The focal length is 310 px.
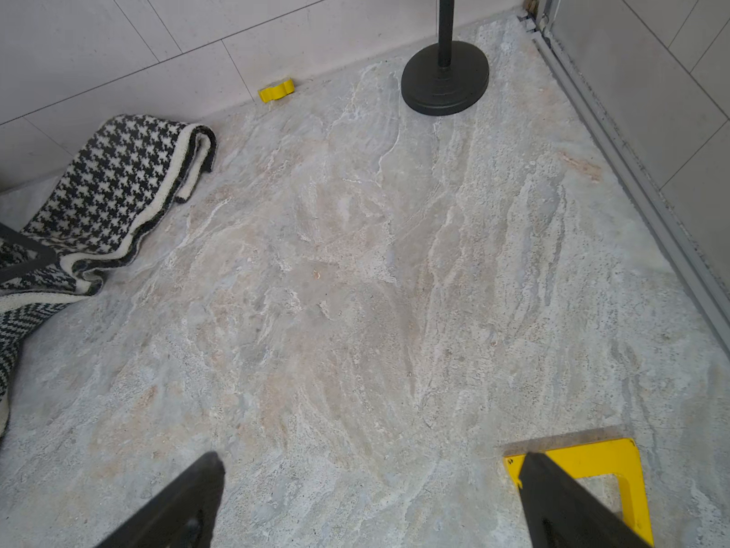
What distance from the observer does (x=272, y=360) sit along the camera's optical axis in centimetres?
33.2

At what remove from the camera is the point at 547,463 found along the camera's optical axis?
8.1cm

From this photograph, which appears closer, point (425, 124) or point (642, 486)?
point (642, 486)

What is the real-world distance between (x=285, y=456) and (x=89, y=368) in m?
0.282

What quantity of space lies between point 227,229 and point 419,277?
0.267 metres

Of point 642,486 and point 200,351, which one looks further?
point 200,351

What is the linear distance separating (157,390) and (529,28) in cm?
65.8

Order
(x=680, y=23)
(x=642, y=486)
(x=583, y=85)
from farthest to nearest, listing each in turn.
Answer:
(x=583, y=85) → (x=680, y=23) → (x=642, y=486)

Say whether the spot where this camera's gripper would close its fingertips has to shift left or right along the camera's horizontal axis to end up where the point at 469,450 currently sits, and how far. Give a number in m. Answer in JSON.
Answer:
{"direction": "right", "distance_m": 0.088}

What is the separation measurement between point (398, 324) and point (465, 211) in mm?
145

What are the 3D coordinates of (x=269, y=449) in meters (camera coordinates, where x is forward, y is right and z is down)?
(0.296, -0.093, 0.160)

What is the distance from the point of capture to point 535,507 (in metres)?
0.081

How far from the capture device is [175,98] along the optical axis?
0.492 metres

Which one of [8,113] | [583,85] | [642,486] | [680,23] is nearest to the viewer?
[642,486]

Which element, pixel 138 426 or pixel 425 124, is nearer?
pixel 138 426

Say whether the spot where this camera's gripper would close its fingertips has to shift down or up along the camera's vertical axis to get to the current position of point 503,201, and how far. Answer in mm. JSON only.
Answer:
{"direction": "up", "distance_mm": 131}

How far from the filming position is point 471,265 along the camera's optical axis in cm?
32.6

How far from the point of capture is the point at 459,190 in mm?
366

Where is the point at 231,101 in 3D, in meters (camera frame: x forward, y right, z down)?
(0.515, -0.216, -0.260)

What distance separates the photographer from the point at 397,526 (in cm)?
24.9

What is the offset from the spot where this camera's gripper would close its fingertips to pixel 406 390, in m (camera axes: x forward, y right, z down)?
(0.198, 0.037, 0.051)

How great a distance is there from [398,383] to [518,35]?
1.572 ft

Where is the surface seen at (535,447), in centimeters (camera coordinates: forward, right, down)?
(25.0, 14.4, 13.7)

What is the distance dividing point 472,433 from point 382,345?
111 millimetres

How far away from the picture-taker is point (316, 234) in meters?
0.386

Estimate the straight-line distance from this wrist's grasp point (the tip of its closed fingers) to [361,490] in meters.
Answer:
0.213

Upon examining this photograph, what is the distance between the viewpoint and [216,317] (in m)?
0.369
